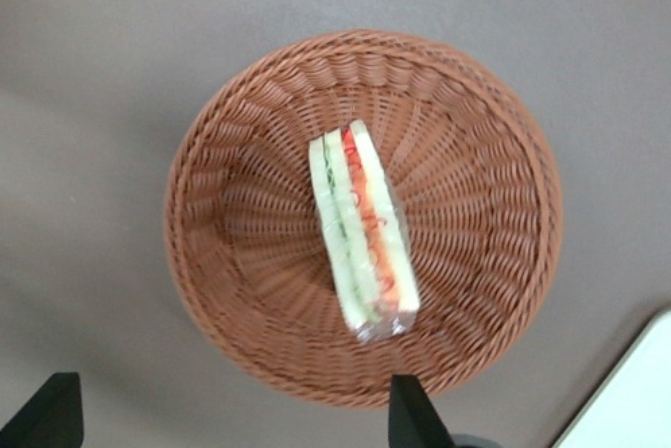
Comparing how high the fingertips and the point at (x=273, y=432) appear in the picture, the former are higher.
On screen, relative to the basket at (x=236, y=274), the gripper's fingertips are lower.
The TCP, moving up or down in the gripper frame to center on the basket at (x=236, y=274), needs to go 4.9 centimetres down.
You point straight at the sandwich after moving 7.0 centimetres to the right and 1.1 centimetres up.
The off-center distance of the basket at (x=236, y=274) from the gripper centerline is 2.3 centimetres to the left.
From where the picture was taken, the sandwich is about 35.1 centimetres away.
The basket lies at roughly 45.6 centimetres from the camera.
